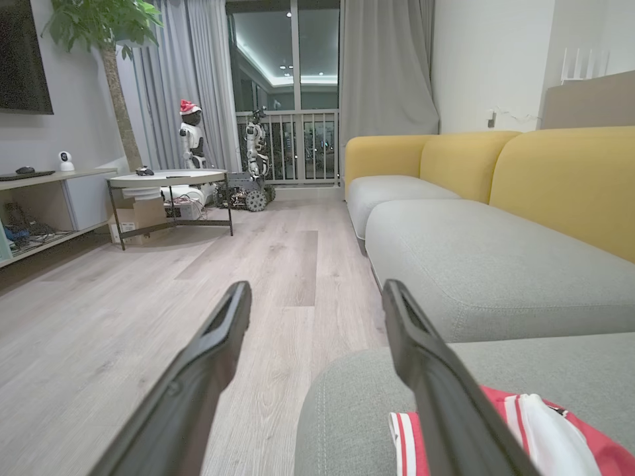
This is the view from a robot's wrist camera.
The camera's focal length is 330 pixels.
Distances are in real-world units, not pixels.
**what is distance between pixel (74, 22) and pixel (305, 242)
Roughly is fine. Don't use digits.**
two hundred twenty-nine centimetres

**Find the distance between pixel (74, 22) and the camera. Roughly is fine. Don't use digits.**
two hundred twenty-eight centimetres

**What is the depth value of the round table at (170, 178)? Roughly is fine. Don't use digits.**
two hundred seventeen centimetres

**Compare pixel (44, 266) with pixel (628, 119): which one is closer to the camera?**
pixel (628, 119)

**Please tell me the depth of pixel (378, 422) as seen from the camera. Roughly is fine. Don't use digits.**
thirty-seven centimetres

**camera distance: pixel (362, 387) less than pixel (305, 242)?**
yes

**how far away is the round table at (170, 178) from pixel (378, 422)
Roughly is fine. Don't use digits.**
two hundred fifteen centimetres

